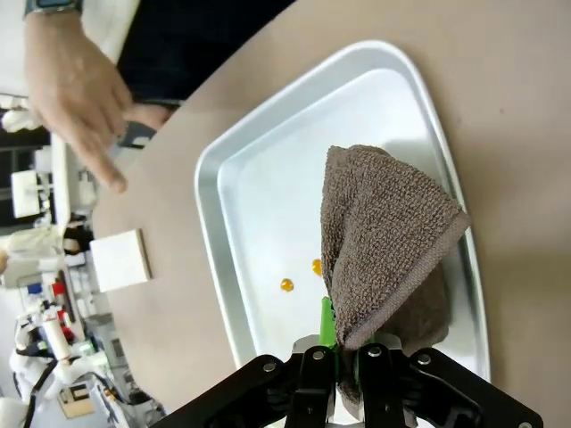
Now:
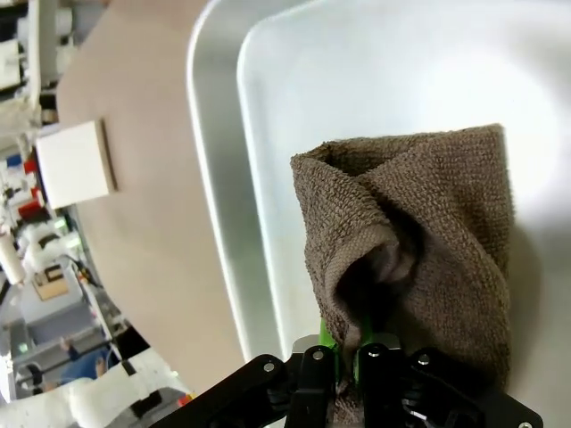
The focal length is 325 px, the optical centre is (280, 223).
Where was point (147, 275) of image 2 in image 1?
[174, 336]
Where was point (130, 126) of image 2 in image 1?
[162, 229]
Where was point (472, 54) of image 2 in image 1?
[287, 158]
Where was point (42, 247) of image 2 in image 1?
[70, 363]
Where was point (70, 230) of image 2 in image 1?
[96, 351]
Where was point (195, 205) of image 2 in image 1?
[203, 264]
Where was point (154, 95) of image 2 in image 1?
[177, 207]
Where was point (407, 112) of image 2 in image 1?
[273, 187]
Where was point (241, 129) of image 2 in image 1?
[220, 214]
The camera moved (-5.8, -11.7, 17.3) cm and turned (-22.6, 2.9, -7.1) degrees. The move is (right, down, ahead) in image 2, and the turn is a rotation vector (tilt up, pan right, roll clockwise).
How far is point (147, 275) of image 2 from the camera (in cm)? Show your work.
Same point in image 1: (174, 336)
Lens distortion: too large to triangulate
Depth by eye ~ 42.1 cm
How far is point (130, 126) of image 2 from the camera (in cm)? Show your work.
Same point in image 1: (162, 229)
Lens distortion: too large to triangulate
Depth by eye ~ 30.6 cm
